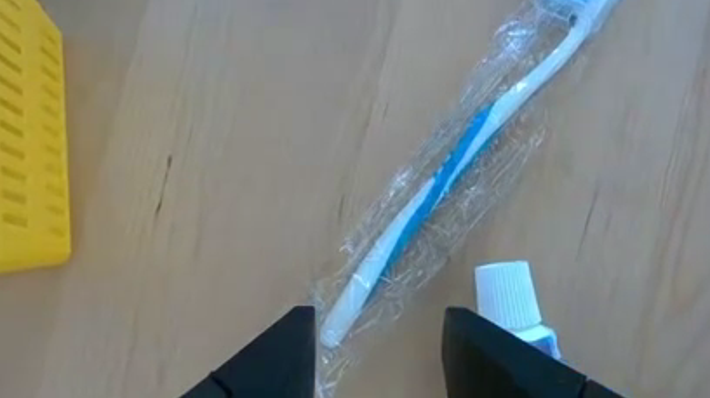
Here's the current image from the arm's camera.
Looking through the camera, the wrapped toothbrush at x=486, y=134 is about 18 centimetres away.
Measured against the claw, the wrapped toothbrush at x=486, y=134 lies right.
